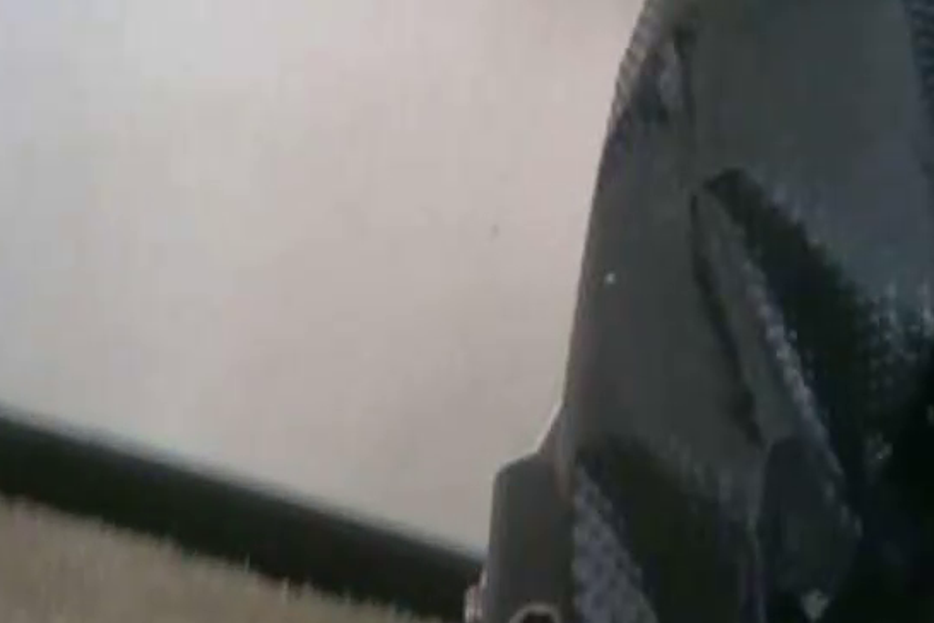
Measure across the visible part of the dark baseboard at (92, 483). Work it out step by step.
Real span ~ 4.8 cm
Edge pixels: (83, 517), (105, 443)
Apparent span = sqrt((105 - 83)**2 + (517 - 443)**2) = 77 px
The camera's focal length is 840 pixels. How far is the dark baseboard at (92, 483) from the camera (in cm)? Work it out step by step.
Depth = focal length * real span / apparent span = 840 * 4.8 / 77 = 52.4 cm
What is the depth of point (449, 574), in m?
0.569
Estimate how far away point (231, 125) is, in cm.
41.1
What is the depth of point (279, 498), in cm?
53.8
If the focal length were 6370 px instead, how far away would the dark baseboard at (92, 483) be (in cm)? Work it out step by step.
Depth = focal length * real span / apparent span = 6370 * 4.8 / 77 = 397.1 cm
